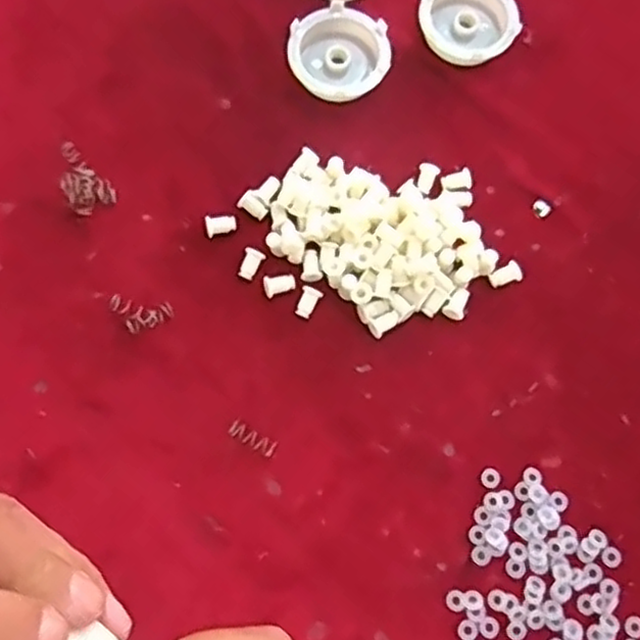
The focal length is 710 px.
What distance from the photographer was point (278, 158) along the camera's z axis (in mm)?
404

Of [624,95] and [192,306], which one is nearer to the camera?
[192,306]

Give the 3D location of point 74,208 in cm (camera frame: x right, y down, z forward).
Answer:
(-13.4, -6.1, 38.5)

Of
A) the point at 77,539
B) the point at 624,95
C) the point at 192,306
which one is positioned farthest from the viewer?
the point at 624,95

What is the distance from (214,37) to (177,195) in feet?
0.357

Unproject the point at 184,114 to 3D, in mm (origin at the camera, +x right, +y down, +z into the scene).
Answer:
(-79, -120, 412)

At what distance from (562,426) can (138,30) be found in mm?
335

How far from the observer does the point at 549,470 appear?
1.215ft

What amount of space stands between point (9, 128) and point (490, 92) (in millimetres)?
278

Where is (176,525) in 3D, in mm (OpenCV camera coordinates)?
(-71, 101, 351)

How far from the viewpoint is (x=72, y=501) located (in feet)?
1.143

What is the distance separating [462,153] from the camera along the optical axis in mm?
408

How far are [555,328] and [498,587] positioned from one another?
13.8 centimetres

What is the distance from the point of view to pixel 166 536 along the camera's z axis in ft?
1.145

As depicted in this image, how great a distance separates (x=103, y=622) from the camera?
0.228 metres

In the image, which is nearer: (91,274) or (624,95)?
(91,274)

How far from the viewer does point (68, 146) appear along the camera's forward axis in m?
0.396

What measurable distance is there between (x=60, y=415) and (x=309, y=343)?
0.134 m

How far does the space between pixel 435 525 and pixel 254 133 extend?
0.237 meters

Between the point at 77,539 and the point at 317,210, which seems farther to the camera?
the point at 317,210

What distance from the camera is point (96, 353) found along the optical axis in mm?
370

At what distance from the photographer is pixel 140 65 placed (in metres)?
0.420

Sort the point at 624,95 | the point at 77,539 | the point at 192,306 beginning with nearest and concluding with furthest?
the point at 77,539
the point at 192,306
the point at 624,95
